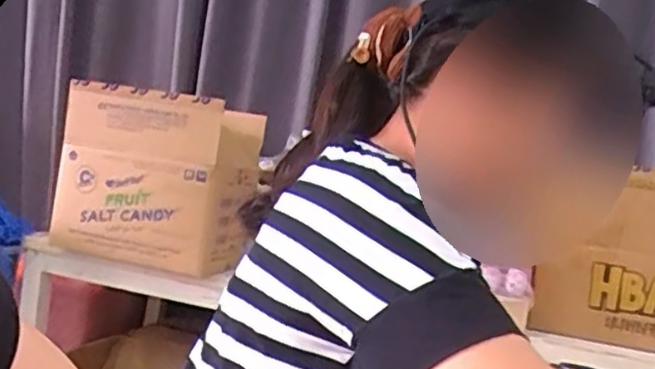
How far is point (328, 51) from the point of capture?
7.623 feet

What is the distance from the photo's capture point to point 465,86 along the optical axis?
1383 millimetres

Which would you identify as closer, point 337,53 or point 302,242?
point 302,242

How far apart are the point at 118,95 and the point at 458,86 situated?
0.75 m

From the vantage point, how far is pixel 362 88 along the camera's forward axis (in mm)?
785

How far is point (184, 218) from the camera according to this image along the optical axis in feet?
4.79

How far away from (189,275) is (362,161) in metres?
0.95

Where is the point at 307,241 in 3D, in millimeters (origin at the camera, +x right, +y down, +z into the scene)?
(-18, 50, 581)

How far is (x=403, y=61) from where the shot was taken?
71.2cm

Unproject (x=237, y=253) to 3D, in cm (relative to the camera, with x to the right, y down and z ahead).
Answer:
(-22.2, 17.1, 163.5)

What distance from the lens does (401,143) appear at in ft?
2.27

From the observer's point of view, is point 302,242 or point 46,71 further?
point 46,71

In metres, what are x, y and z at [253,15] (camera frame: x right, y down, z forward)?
(-0.271, -0.624, 2.449)

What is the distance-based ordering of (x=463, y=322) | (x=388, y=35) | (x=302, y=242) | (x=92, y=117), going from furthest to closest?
(x=92, y=117) → (x=388, y=35) → (x=302, y=242) → (x=463, y=322)

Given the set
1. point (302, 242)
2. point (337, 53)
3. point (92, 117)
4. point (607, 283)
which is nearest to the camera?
point (302, 242)

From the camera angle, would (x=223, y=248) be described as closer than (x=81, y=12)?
Yes

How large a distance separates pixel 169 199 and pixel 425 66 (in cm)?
90.9

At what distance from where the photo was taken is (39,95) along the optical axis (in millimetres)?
2474

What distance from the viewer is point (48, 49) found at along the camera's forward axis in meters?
2.50

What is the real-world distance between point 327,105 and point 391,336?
31.5 centimetres

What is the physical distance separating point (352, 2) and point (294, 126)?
0.47 m

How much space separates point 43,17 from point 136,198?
1.39 metres

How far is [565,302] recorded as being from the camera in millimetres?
1504
